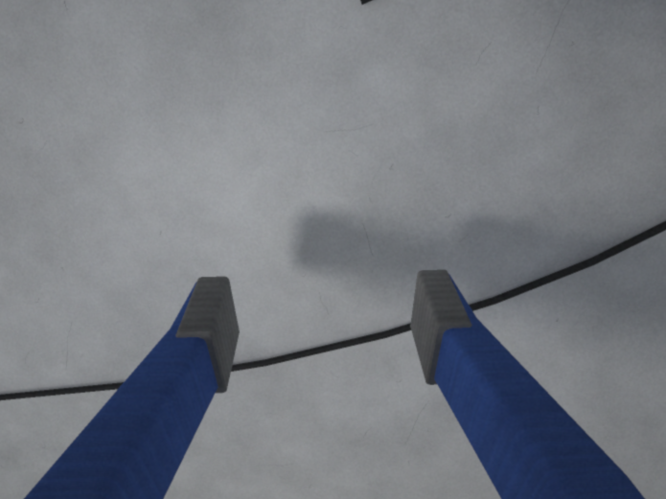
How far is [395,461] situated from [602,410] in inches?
3.75

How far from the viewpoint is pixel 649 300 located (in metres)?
0.15

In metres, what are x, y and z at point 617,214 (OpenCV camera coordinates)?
(0.104, -0.013, 0.145)

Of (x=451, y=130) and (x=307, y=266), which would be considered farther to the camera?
(x=307, y=266)

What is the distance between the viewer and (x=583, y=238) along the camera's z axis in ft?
0.49

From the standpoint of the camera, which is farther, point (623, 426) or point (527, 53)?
point (623, 426)

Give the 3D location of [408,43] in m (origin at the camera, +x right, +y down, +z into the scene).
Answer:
(0.025, -0.068, 0.132)

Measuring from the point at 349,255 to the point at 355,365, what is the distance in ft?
0.17

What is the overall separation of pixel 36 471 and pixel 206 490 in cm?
9.3

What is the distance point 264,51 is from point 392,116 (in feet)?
0.16

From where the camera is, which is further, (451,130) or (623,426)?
(623,426)

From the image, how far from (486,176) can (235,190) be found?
0.306 feet

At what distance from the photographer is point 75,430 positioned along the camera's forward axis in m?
0.20

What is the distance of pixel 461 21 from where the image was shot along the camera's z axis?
12.9cm

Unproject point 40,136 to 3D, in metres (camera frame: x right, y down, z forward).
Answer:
(-0.111, -0.043, 0.153)

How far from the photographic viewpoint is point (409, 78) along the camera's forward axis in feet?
0.45

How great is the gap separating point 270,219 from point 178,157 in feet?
0.14

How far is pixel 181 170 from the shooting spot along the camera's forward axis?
0.15 m

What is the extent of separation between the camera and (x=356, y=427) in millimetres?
188

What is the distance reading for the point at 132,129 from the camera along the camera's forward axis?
0.489 ft

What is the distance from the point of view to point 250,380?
183mm
